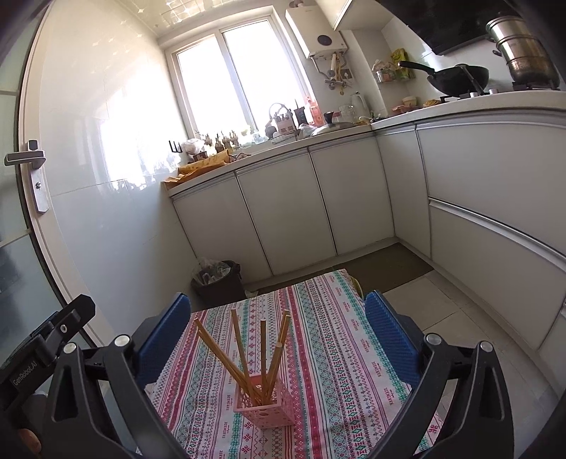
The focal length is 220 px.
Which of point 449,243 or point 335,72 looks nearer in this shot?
point 449,243

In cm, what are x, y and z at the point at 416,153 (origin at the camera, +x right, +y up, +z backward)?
(60.5, 35.0, -77.2)

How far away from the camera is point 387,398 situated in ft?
0.88

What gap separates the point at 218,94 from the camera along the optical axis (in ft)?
5.18

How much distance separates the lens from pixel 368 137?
3.542ft

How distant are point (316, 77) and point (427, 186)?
128.9 cm

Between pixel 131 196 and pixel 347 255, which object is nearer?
pixel 131 196

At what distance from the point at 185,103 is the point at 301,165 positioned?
1.32 meters

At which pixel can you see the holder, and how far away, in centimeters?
[265,409], 25.7 centimeters

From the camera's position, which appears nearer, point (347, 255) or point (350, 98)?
point (347, 255)

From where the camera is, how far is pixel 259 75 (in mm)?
1529

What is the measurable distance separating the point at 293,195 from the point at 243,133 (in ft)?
2.86

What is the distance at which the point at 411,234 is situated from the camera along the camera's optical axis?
3.467 feet

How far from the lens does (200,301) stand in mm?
1124

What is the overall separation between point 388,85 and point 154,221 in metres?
1.74

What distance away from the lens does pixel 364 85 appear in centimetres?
131.3

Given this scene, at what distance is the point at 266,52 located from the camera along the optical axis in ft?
4.74

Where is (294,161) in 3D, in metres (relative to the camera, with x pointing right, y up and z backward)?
(0.081, 0.384, -1.119)
